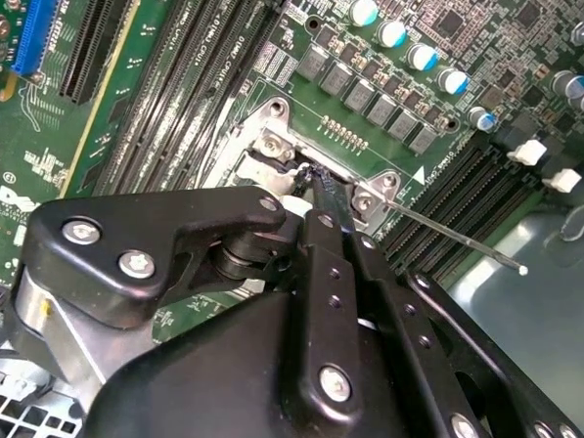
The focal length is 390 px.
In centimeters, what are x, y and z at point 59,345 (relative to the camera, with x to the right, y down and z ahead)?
(-4.3, 2.4, 7.1)

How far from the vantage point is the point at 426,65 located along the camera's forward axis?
0.136 meters

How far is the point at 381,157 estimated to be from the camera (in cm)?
16.2

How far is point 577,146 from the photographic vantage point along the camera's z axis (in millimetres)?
159

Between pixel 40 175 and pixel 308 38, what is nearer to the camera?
pixel 308 38

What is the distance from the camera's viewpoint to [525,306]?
0.160m

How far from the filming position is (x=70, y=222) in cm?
7.3

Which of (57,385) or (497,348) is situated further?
(57,385)

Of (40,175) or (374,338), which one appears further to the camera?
(40,175)

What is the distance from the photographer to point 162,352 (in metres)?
0.064

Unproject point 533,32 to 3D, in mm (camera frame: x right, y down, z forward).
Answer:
(87, -67, 138)

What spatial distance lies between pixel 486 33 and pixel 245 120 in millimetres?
94

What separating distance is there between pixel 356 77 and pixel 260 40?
3.8 cm

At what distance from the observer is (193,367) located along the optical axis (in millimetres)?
63

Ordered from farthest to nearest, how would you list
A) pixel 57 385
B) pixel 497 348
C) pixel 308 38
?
pixel 57 385, pixel 308 38, pixel 497 348

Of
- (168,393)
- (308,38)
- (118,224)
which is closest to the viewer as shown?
(168,393)

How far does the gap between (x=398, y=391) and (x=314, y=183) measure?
91mm

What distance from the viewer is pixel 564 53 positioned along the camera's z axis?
5.57 inches

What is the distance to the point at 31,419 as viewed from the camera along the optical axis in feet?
0.817

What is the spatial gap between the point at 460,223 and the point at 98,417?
0.528ft

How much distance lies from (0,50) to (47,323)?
0.102m

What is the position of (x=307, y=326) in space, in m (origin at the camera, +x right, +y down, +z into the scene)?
(0.003, 0.020, 0.074)

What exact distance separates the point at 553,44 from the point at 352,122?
0.077 meters
